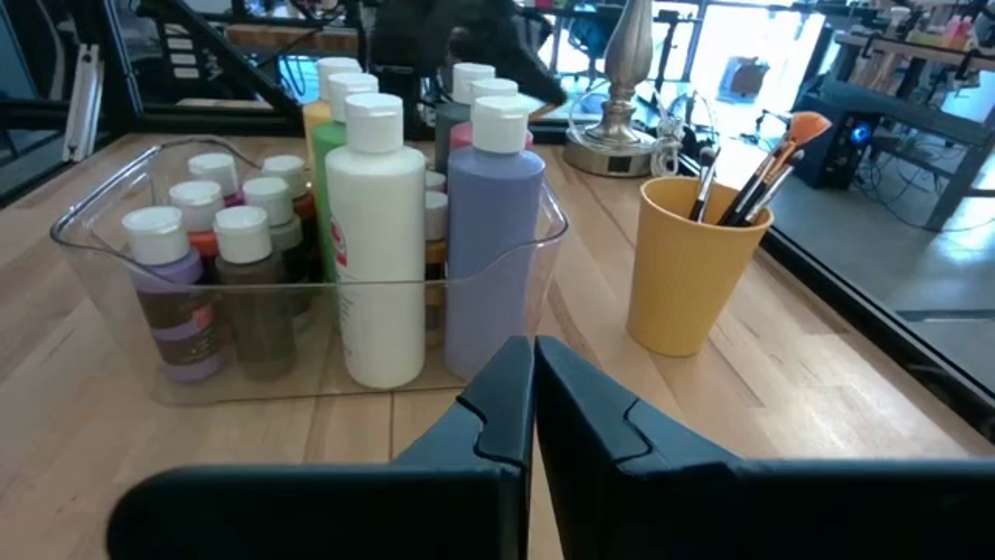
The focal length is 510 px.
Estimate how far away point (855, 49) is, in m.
3.345
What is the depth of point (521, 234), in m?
0.258
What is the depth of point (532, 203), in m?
0.254
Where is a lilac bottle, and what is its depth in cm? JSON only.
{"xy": [495, 170], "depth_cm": 24.2}
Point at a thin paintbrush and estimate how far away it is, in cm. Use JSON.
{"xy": [706, 176], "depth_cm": 34.4}
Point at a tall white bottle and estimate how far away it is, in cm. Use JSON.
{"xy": [375, 168], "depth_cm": 22.9}
